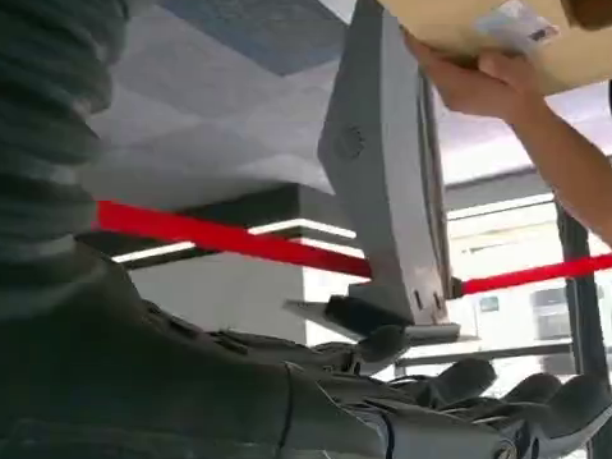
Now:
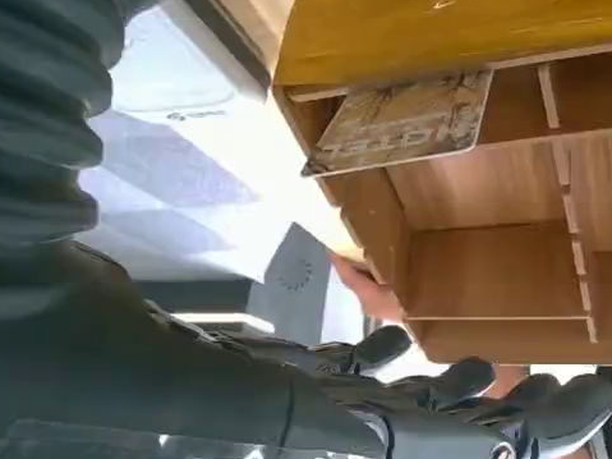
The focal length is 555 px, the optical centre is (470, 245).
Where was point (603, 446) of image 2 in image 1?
out of view
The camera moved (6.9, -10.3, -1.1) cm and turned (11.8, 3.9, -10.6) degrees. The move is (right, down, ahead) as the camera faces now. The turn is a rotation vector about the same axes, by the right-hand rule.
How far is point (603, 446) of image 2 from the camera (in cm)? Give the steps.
Match in image 1: out of view, so can't triangulate
Depth by eye ≈ 90.5 cm
